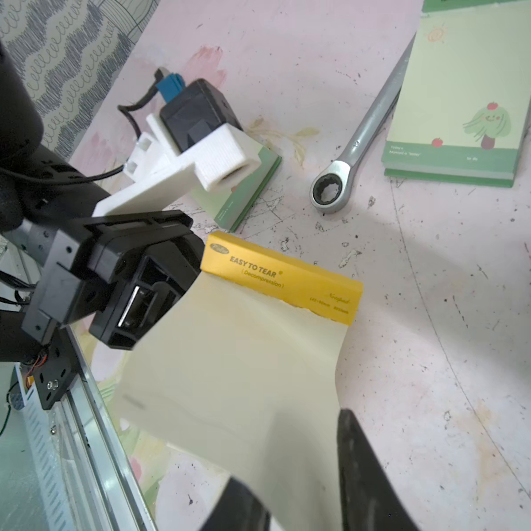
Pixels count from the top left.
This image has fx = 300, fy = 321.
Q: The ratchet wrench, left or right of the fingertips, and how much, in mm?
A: To line the gripper up with the ratchet wrench, it needs to move 31mm to the right.
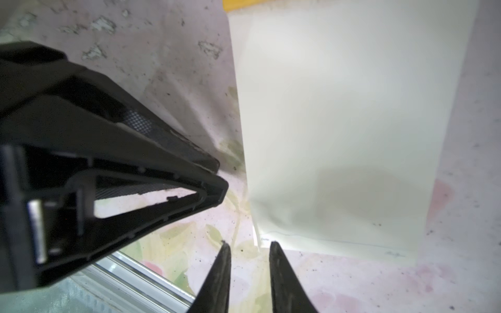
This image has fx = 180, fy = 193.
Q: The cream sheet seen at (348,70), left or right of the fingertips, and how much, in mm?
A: To line the gripper up with the cream sheet, it needs to move 46mm to the right.
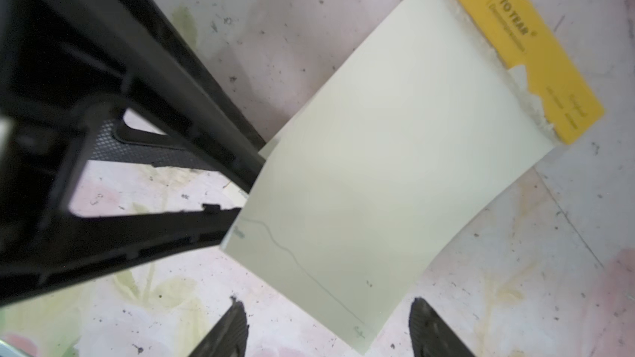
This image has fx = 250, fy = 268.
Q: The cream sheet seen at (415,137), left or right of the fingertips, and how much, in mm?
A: To line the gripper up with the cream sheet seen at (415,137), it needs to move 42mm to the right.
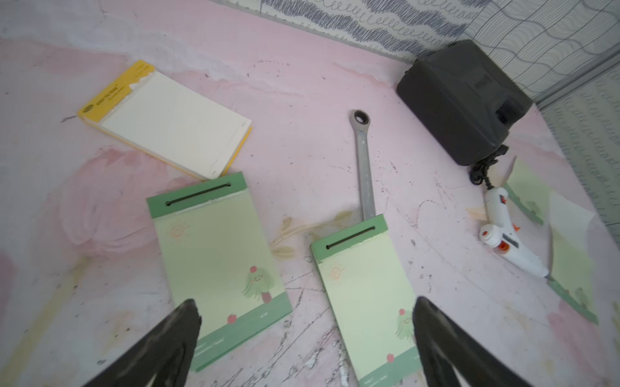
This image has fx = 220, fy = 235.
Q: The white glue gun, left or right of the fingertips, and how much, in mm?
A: To line the gripper up with the white glue gun, it needs to move 284mm to the right.
